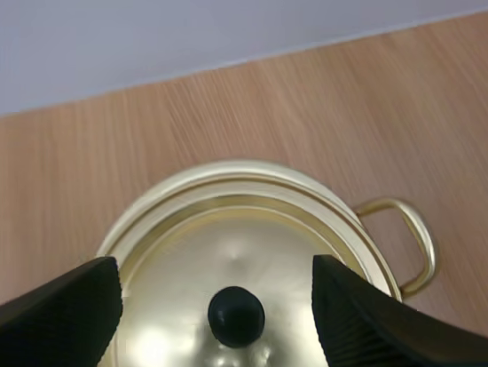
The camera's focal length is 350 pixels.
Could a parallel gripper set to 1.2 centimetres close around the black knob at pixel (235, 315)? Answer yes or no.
no
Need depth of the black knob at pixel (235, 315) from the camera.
around 0.149 metres
